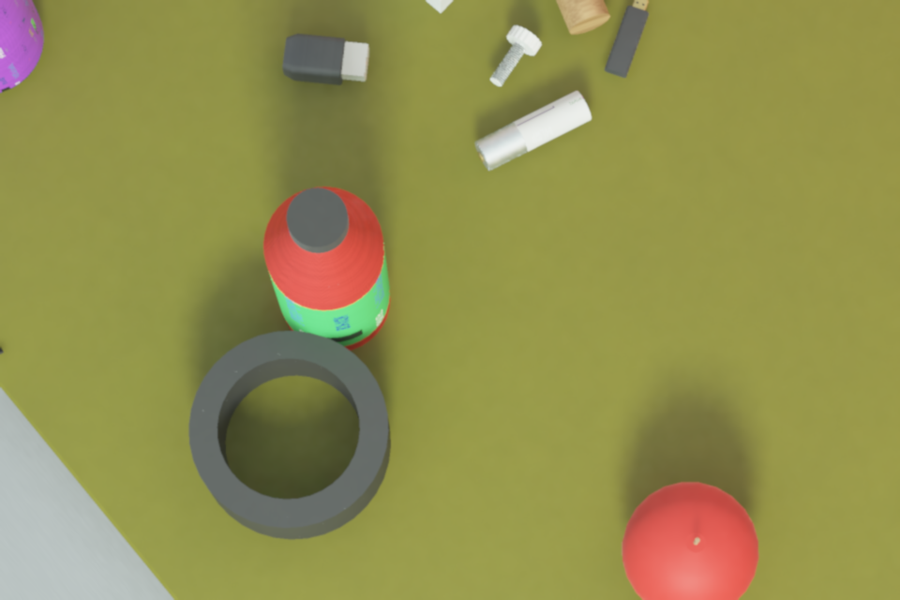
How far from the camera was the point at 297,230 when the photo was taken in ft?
4.042

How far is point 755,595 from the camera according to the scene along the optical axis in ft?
4.500

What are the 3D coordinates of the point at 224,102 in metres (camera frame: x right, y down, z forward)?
(-0.128, -0.112, 1.435)

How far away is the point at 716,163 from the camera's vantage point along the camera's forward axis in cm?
142.5

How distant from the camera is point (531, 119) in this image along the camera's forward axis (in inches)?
55.65

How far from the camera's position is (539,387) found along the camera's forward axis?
55.02 inches

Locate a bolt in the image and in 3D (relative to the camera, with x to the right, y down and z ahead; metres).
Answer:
(517,51), at (0.038, -0.141, 1.427)

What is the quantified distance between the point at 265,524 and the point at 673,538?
214 mm

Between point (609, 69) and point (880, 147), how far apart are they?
0.159 m

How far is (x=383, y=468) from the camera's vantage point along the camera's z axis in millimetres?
1364

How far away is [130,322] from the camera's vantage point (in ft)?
4.616

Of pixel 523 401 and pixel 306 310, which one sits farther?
pixel 523 401

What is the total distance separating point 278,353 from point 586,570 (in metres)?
0.205

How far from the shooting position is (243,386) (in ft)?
4.505

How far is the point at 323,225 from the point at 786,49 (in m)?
0.344

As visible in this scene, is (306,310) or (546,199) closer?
(306,310)

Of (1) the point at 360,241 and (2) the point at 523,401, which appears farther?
(2) the point at 523,401

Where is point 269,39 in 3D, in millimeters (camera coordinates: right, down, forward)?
(-103, -149, 1443)
